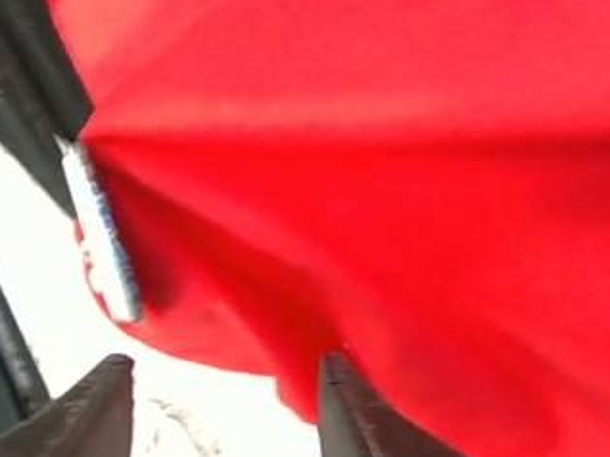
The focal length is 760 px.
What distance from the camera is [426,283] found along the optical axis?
20.3 centimetres

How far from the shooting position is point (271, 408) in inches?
11.68

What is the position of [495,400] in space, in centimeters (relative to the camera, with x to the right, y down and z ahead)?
(5.1, 4.7, 20.5)

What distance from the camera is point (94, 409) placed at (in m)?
0.109

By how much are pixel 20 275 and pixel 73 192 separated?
0.285 metres

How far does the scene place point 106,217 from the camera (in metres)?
0.161

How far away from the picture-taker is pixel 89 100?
16.5 cm

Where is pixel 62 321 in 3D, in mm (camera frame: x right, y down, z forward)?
(-130, 50, 393)

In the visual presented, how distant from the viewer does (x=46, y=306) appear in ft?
1.318

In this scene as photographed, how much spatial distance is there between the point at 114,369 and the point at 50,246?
29.1 centimetres

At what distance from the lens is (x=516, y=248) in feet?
0.675

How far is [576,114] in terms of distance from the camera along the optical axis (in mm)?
197

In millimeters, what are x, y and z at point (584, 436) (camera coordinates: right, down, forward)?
(74, 56, 203)

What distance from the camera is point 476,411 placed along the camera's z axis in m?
0.203

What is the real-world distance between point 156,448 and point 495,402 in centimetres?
18.6

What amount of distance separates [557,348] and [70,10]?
30.8 centimetres

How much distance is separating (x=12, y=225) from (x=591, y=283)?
33.8 cm

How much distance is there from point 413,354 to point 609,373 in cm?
5.1
